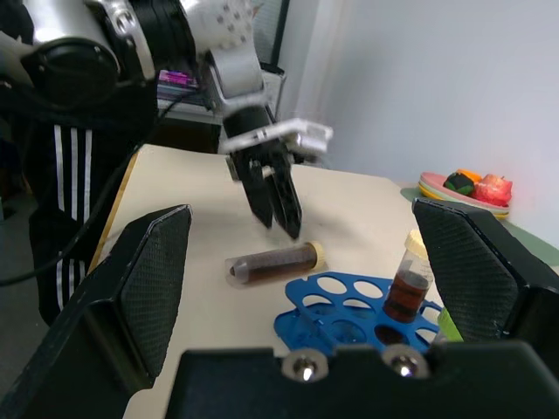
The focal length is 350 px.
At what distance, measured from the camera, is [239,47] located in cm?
29.8

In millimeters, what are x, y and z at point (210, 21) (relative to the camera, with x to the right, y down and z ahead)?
(-52, -152, 277)

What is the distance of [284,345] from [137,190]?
32.7 centimetres

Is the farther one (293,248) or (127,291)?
(293,248)

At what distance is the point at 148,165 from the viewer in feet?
2.124

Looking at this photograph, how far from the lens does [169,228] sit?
86mm

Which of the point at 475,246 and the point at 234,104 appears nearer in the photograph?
the point at 475,246

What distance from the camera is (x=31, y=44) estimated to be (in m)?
0.231

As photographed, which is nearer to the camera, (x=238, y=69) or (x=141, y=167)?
(x=238, y=69)

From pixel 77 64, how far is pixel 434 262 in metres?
0.261

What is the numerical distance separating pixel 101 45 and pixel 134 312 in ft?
0.816

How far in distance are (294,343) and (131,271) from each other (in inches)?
9.82

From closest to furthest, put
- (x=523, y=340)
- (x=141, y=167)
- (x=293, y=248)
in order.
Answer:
(x=523, y=340) → (x=293, y=248) → (x=141, y=167)

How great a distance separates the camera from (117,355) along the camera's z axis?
6.4 centimetres

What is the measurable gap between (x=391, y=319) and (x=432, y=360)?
26.2 cm

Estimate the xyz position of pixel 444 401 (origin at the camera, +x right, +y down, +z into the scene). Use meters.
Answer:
(0.021, 0.024, 0.042)

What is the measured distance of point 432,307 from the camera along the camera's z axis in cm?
31.9

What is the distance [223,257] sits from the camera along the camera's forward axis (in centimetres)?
37.9

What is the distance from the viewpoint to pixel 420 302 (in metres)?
0.286

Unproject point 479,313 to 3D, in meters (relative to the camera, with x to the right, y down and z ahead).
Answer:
(0.043, 0.022, 0.071)

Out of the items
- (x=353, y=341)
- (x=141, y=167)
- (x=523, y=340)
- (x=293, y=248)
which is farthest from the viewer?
(x=141, y=167)

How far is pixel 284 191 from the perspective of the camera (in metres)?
0.323
